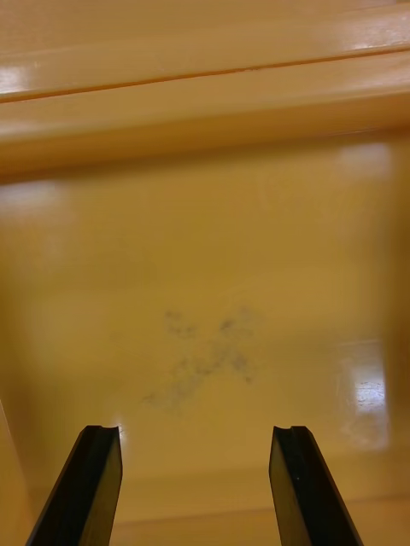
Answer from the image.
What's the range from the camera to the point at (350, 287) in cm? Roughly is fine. Approx. 21 centimeters.
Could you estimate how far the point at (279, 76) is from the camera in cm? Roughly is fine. Approx. 13 centimeters.
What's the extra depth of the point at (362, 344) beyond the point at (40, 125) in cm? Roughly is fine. Approx. 9 centimeters.
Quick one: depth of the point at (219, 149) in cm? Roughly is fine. Approx. 19 centimeters.
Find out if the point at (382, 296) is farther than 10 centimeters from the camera Yes.
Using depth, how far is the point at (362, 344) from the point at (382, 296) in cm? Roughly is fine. Approx. 3 centimeters.
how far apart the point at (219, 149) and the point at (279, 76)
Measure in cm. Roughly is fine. Approx. 7 centimeters.
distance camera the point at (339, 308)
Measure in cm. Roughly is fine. Approx. 22 centimeters.
